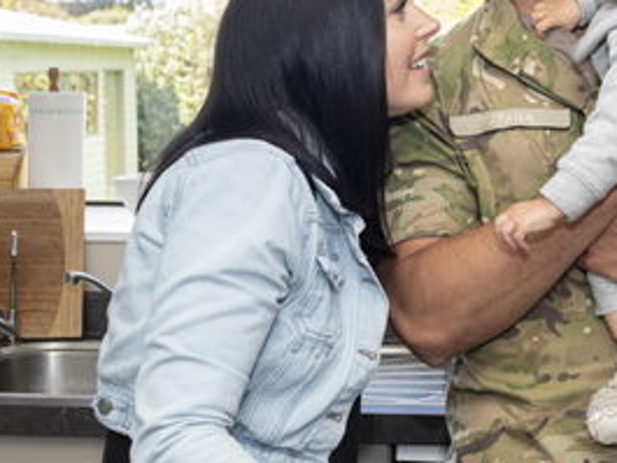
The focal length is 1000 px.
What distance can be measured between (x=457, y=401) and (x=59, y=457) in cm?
80

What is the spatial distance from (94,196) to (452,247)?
175 cm

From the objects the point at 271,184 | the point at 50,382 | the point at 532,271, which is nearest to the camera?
the point at 271,184

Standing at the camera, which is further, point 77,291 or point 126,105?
point 126,105

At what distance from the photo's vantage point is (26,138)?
2560 millimetres

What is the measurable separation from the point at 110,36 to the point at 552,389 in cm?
188

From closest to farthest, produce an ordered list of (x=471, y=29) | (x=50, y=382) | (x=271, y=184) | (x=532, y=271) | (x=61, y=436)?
1. (x=271, y=184)
2. (x=532, y=271)
3. (x=471, y=29)
4. (x=61, y=436)
5. (x=50, y=382)

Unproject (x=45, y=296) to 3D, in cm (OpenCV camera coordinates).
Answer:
(-59, 14, 233)

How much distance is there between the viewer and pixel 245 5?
1.10 metres

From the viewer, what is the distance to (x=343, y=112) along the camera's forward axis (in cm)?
111

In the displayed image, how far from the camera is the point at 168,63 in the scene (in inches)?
108

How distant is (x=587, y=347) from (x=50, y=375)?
54.3 inches

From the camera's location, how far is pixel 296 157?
3.38ft

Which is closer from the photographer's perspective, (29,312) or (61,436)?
(61,436)

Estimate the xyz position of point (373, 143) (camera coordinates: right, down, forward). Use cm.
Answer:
(8, -10, 115)

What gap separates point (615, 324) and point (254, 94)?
1.76 feet

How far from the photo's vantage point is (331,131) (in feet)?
3.65

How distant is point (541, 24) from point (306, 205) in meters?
0.53

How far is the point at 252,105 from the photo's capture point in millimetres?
1072

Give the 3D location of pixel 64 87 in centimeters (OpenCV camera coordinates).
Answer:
(-67, -40, 277)

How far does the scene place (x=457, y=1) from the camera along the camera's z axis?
8.51 feet

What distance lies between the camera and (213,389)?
35.4 inches

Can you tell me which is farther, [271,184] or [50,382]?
[50,382]
